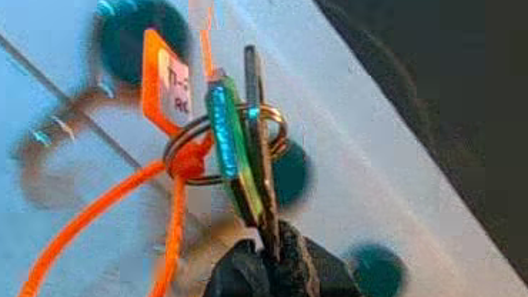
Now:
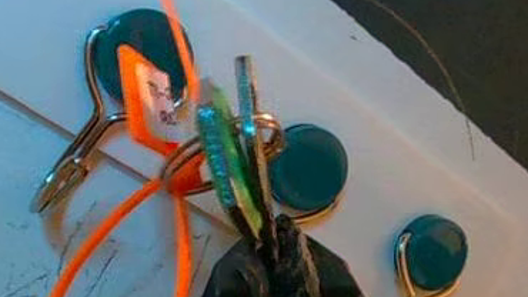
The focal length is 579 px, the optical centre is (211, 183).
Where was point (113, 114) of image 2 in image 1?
moved
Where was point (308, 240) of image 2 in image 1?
on the gripper
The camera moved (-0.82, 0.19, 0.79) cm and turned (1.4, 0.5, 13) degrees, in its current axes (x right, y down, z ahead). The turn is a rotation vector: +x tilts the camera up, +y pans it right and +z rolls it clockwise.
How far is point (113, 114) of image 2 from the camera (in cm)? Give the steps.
Match in image 1: it moved, so can't triangulate
Depth ~ 13.2 cm
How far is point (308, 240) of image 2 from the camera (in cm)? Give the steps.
Match in image 1: it moves with the camera, so can't triangulate
Depth ~ 9.4 cm
